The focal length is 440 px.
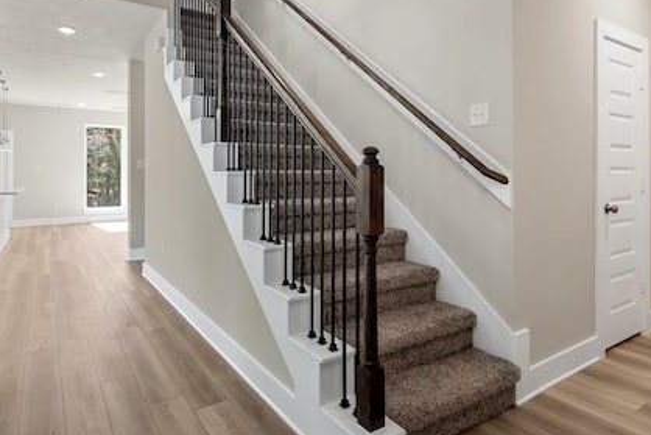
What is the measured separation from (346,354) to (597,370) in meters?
1.76

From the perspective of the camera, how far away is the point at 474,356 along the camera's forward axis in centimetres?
242

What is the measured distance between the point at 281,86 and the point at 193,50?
1874 millimetres

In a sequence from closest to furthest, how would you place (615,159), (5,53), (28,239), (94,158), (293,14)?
(615,159), (293,14), (5,53), (28,239), (94,158)

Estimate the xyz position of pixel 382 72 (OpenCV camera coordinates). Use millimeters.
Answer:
(385, -999, 2977)

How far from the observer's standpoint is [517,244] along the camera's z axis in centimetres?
233

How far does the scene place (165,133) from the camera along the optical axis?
4018 mm

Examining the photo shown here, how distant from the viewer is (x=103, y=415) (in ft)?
7.05

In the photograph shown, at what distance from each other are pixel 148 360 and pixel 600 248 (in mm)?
2951

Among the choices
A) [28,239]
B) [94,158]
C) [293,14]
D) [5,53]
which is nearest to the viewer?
[293,14]

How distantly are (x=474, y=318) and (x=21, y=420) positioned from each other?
7.74 feet

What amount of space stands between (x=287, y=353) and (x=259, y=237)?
0.67 m

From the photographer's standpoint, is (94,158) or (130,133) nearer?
(130,133)

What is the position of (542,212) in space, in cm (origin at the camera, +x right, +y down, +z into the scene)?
(120, -3, 246)

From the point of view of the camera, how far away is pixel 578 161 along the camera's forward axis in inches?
105

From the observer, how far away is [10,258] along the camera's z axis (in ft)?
19.4

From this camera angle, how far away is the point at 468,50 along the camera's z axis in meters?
2.43

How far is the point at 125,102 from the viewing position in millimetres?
9164

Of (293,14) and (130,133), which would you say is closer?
(293,14)

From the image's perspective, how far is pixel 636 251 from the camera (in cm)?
321

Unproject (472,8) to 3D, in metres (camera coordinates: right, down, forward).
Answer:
(0.81, -1.15, 2.39)

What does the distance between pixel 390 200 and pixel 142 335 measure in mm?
2035

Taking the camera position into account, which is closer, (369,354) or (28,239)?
(369,354)
